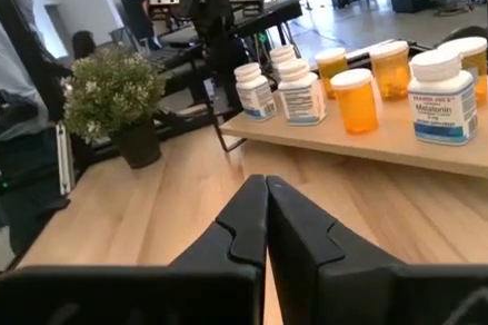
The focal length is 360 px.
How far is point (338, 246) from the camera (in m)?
0.064
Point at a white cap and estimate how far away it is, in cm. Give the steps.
Pixel: (354, 78)
Opposite edges: (331, 79), (371, 79)
Size in the image = 371 - 331 = 40 px
Physical size: about 4.2 cm
Distance = focal length * physical size / size in the image = 360 * 4.2 / 40 = 37.8 cm
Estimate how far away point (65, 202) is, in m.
0.617
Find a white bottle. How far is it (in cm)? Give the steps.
Pixel: (299, 86)
Opposite edges: (293, 60), (309, 124)
Size in the image = sqrt((309 - 293)^2 + (124 - 60)^2) = 66 px
Physical size: about 8.5 cm
Distance = focal length * physical size / size in the image = 360 * 8.5 / 66 = 46.4 cm
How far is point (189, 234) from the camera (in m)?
0.418
